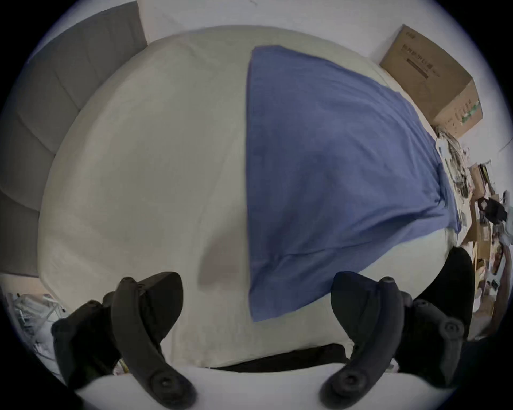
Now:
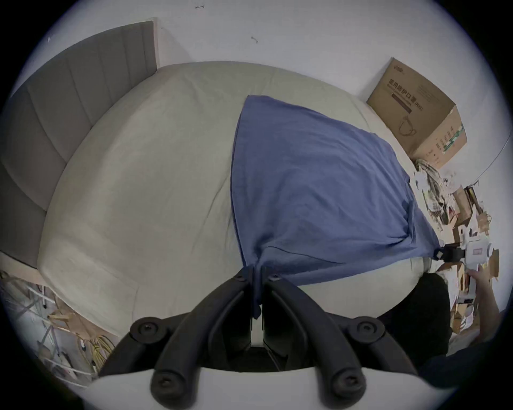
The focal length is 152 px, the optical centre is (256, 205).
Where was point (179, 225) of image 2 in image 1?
[180, 189]
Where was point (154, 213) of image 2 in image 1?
[147, 178]
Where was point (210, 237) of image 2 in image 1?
[226, 201]
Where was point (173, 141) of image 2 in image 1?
[169, 96]
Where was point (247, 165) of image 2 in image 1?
[267, 108]
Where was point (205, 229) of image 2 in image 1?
[217, 190]
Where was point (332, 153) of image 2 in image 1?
[361, 104]
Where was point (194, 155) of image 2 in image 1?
[197, 104]
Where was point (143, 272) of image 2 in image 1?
[137, 261]
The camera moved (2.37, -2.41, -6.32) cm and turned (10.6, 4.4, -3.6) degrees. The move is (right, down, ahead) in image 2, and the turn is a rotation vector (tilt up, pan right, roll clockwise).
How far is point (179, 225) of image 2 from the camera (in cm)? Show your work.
Match in image 1: (180, 189)
Lens distortion: too large to triangulate
Depth ≈ 19.9 cm
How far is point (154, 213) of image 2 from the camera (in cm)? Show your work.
Match in image 1: (147, 178)
Lens distortion: too large to triangulate
Depth ≈ 19.9 cm
